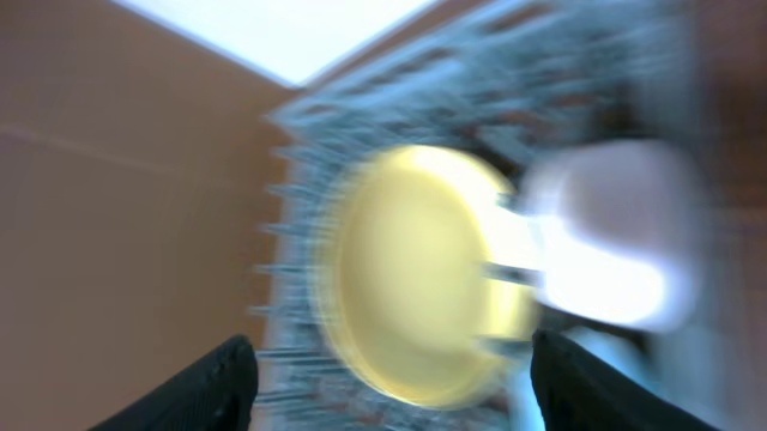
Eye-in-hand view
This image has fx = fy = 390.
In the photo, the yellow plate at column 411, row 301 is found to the right of the gripper.
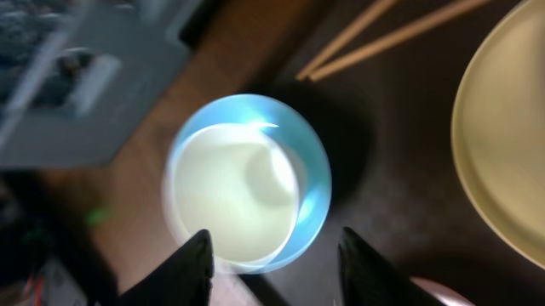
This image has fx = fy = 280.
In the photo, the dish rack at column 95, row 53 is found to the left of the gripper.
